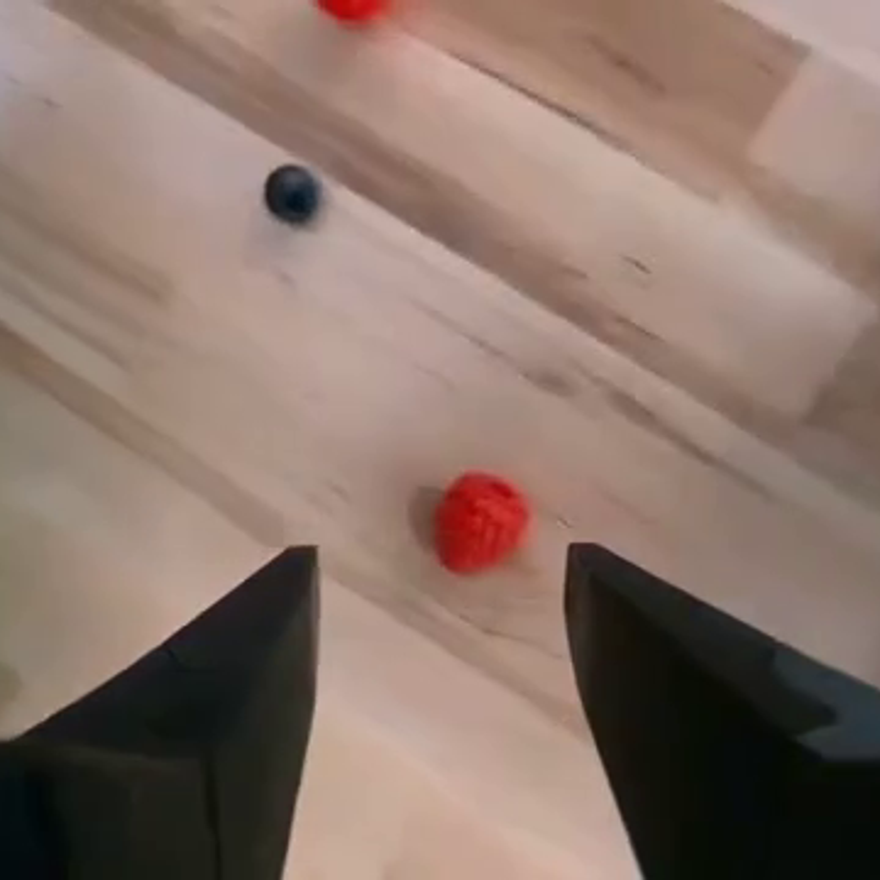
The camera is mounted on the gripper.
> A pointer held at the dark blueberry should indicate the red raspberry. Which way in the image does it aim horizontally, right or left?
right
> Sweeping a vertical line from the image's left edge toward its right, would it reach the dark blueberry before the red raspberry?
yes
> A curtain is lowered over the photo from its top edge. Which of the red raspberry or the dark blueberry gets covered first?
the dark blueberry
